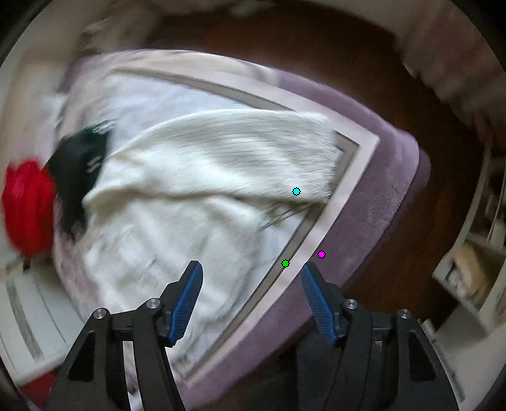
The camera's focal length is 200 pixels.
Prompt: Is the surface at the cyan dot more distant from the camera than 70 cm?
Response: No.

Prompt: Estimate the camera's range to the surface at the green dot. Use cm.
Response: 35.8 cm.

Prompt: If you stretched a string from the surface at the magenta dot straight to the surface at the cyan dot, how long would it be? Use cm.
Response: 12.5 cm.

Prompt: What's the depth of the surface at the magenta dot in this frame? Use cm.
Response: 33.7 cm.

